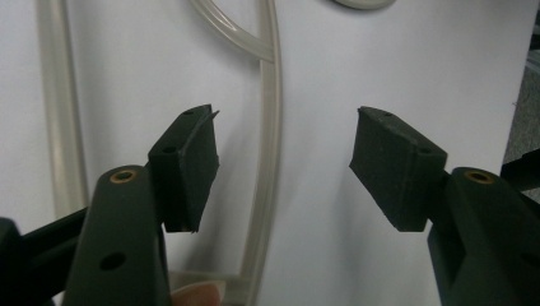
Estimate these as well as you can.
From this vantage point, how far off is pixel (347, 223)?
~12.9 centimetres
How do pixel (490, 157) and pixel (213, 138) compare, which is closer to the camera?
Pixel (213, 138)
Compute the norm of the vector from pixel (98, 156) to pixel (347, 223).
~11.5 centimetres
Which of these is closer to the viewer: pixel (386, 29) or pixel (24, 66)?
Pixel (24, 66)
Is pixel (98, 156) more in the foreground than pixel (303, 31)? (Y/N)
Y
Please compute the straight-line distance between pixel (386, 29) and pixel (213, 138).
~12.4 centimetres
